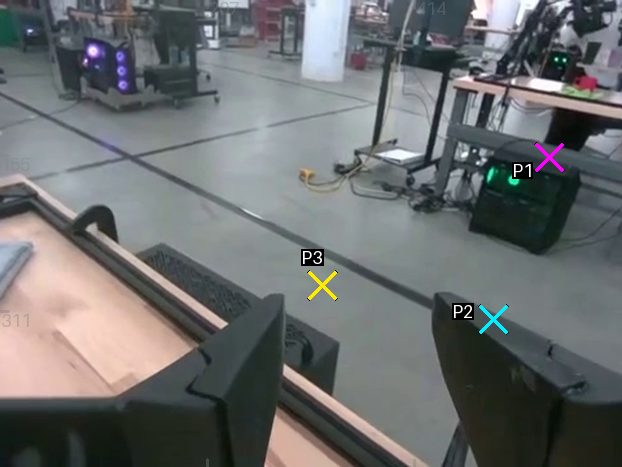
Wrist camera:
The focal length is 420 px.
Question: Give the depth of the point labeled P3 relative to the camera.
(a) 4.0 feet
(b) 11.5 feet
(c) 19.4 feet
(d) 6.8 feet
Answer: (d) 6.8 feet

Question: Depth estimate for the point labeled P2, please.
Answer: 0.3 feet.

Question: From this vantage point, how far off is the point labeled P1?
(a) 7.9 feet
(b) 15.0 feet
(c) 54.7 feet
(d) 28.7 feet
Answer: (a) 7.9 feet

